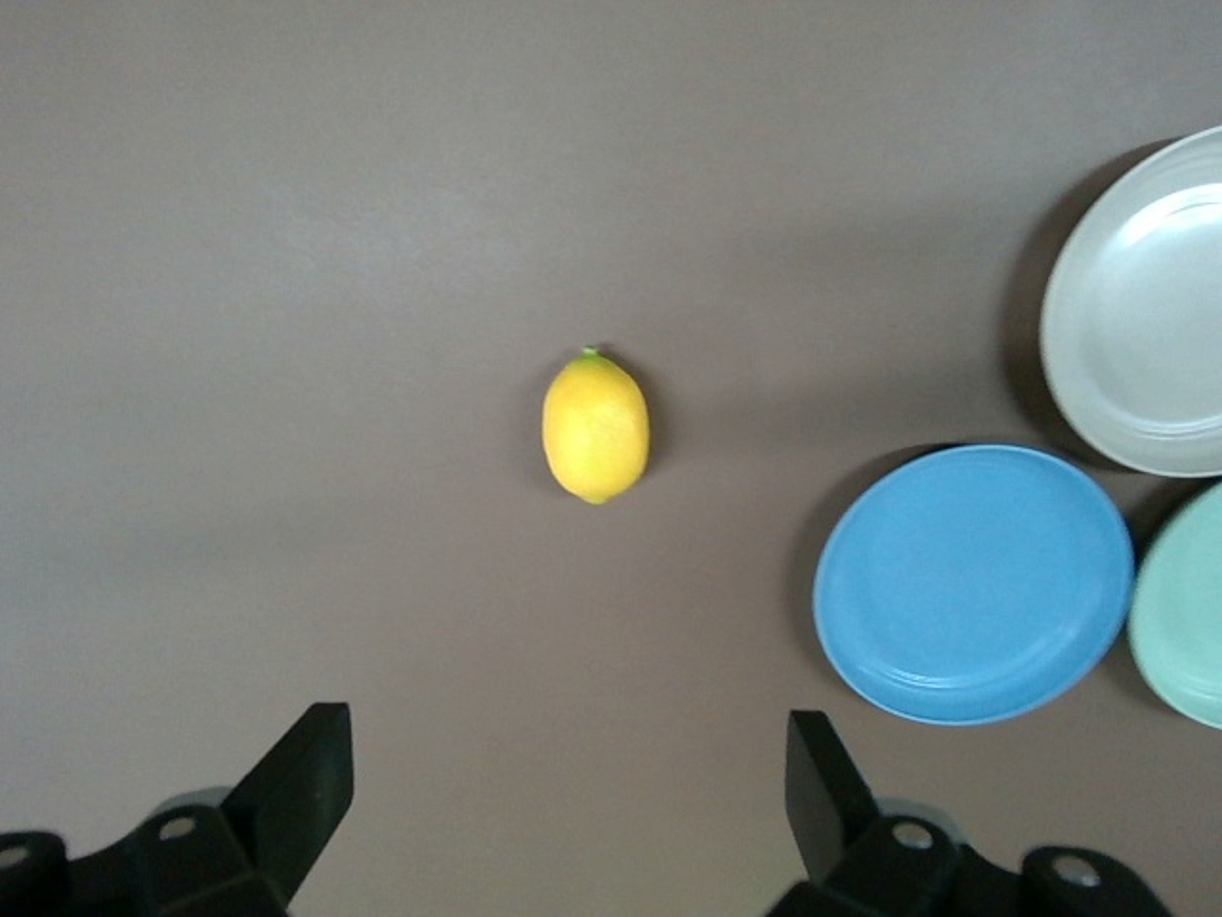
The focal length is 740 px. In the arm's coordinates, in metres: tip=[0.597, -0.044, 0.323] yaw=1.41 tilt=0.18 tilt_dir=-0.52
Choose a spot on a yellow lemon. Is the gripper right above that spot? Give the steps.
Yellow lemon: pixel (594, 428)
Spot straight below the gripper: (628, 455)
Offset right in the picture ≈ -0.019 m
Offset up in the picture ≈ 0.016 m
Picture right, in the arm's axes = (cos(yaw), sin(yaw)) = (cos(1.41), sin(1.41)) = (0.160, 0.987)
Picture up, in the arm's axes = (-sin(yaw), cos(yaw)) = (-0.987, 0.160)
Move = offset right × picture right + offset up × picture up = -0.019 × (0.160, 0.987) + 0.016 × (-0.987, 0.160) = (-0.019, -0.016) m
Target = tip + move = (0.597, -0.044) + (-0.019, -0.016) = (0.578, -0.060) m
Length of the move = √((-0.019)² + (-0.016)²) = 0.025 m
Lined up (within 0.02 m)? 0.025 ≥ 0.02, so no
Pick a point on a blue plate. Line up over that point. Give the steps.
Blue plate: pixel (974, 583)
Spot straight below the gripper: (628, 455)
Offset right in the picture ≈ 0.225 m
Offset up in the picture ≈ -0.102 m
Picture right, in the arm's axes = (cos(yaw), sin(yaw)) = (cos(1.41), sin(1.41)) = (0.160, 0.987)
Picture up, in the arm's axes = (-sin(yaw), cos(yaw)) = (-0.987, 0.160)
Move = offset right × picture right + offset up × picture up = 0.225 × (0.160, 0.987) + (-0.102) × (-0.987, 0.160) = (0.137, 0.206) m
Target = tip + move = (0.597, -0.044) + (0.137, 0.206) = (0.734, 0.162) m
Length of the move = √(0.137² + 0.206²) = 0.247 m
Lined up to begin with (within 0.02 m)? 0.247 ≥ 0.02, so no
